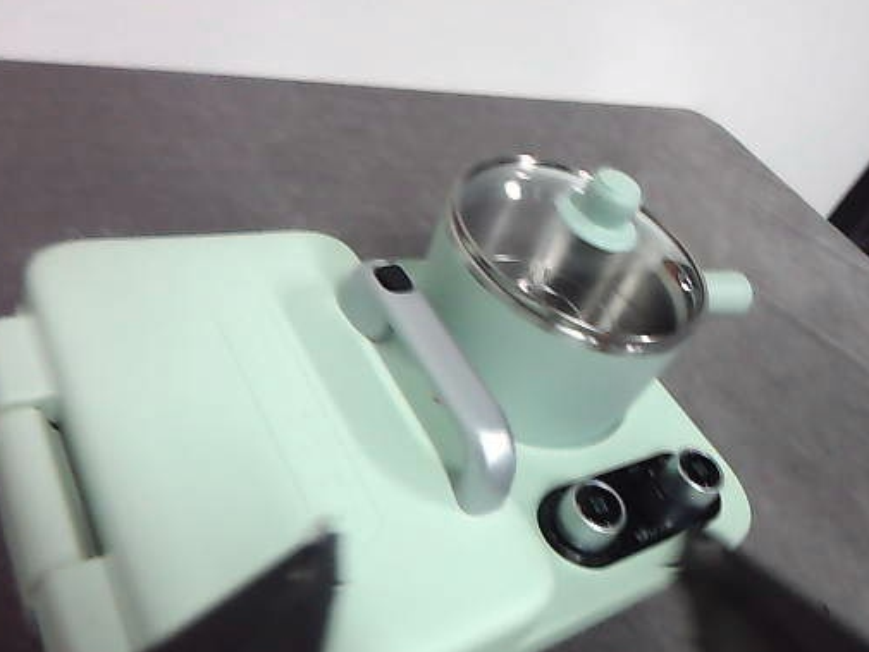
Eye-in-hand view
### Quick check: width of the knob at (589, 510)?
3.6 centimeters.

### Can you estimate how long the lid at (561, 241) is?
15.0 centimeters.

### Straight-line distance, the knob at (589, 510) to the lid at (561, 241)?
14.5 centimeters.

